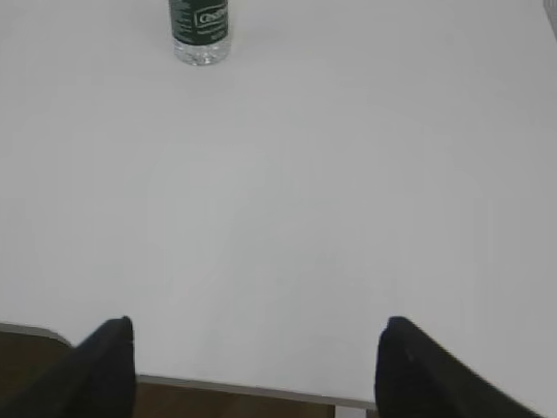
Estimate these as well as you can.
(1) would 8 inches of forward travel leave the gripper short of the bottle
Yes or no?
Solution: Yes
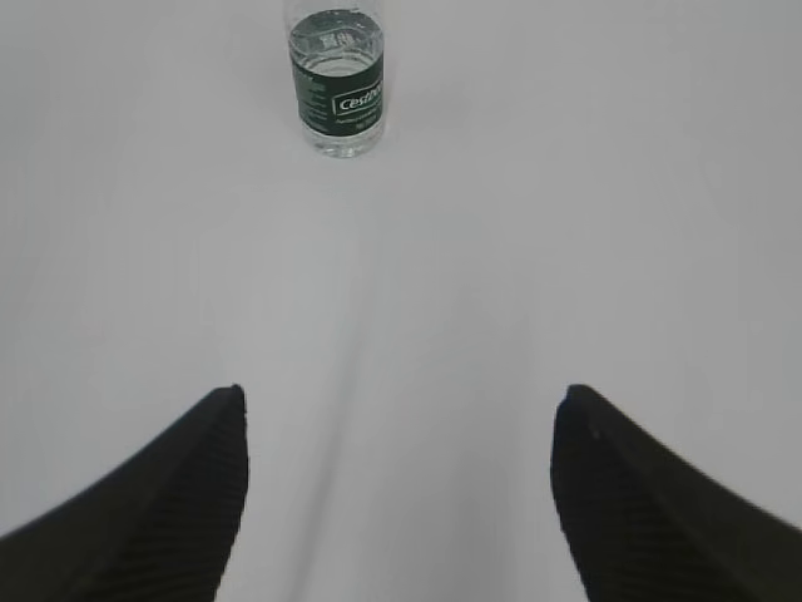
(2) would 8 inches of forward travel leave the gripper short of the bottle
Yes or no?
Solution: Yes
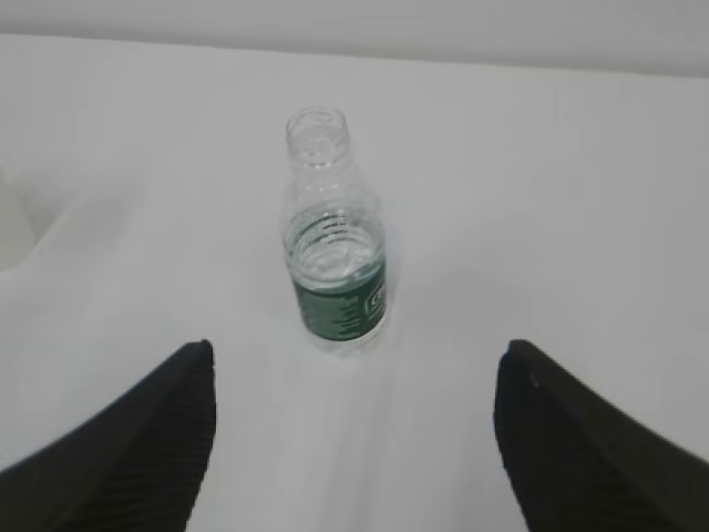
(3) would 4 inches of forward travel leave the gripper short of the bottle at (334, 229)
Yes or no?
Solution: Yes
